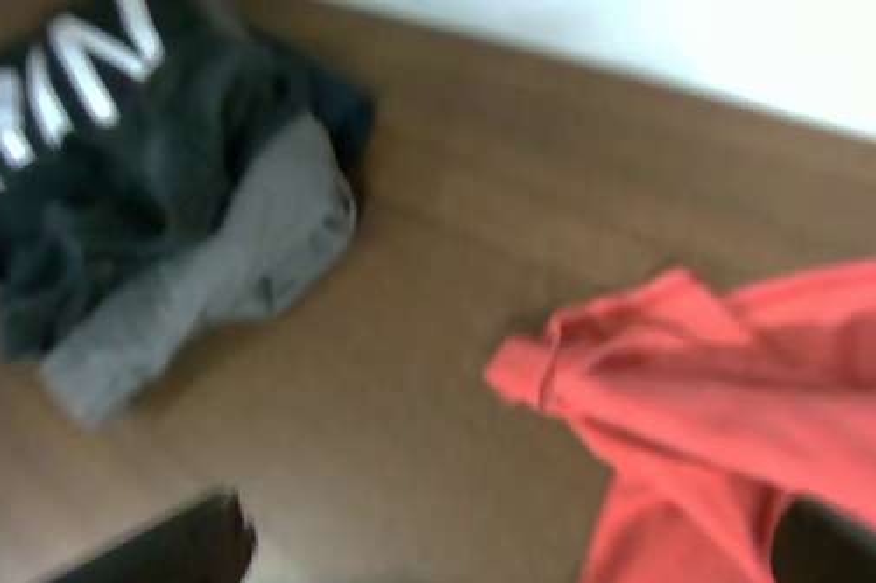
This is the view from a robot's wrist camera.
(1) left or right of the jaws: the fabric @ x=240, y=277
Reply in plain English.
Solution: Pretty sure it's left.
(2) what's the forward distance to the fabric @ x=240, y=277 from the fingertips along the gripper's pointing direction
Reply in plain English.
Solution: About 275 mm.
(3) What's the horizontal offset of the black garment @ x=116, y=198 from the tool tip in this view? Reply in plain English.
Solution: I'd say 247 mm left.
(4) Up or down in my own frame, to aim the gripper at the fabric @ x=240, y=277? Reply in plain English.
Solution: Go down.
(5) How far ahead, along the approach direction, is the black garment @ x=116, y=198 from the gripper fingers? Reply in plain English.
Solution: Something like 276 mm.
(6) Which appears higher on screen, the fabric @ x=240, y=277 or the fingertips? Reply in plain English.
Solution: The fabric @ x=240, y=277 is higher in the picture.
